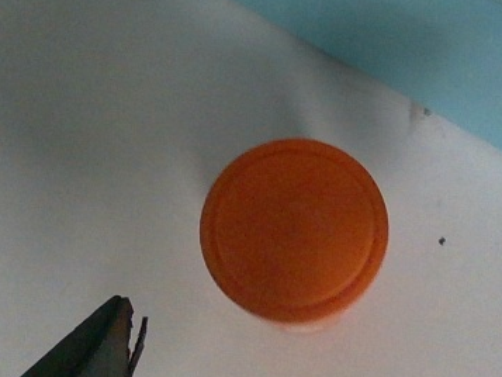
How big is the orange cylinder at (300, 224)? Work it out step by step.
Actual span ≈ 4.8 cm
Edges: (228, 297), (360, 164)
Apparent span = √((360 − 228)² + (297 − 164)²) = 187 px
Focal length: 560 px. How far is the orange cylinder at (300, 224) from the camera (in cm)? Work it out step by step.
Depth = focal length × actual span / apparent span = 560 × 4.8 / 187 = 14.4 cm
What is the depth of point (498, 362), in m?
0.21
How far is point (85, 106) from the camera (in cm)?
24.1
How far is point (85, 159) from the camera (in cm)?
23.3
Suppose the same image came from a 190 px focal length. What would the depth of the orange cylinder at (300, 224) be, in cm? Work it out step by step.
Depth = focal length × actual span / apparent span = 190 × 4.8 / 187 = 4.9 cm
